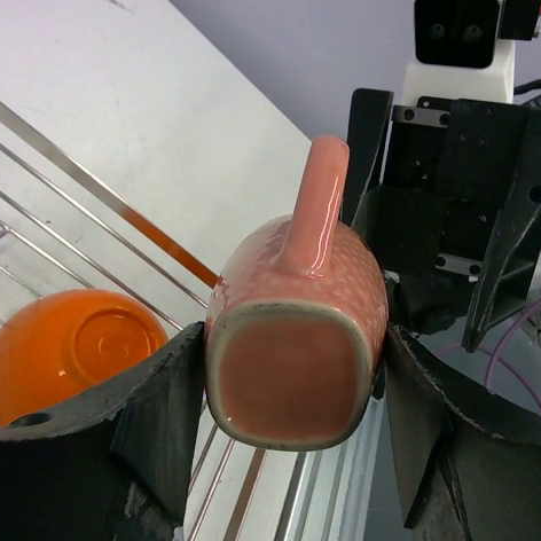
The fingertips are 24.0 centimeters off the tabletop.
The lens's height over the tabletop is 34.7 centimeters.
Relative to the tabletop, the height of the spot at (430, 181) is 26.3 centimeters.
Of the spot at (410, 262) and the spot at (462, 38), the spot at (410, 262) is lower.
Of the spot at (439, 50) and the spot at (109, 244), the spot at (439, 50) is higher.
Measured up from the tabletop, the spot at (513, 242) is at 29.0 centimeters.
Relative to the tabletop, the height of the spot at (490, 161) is 29.4 centimeters.
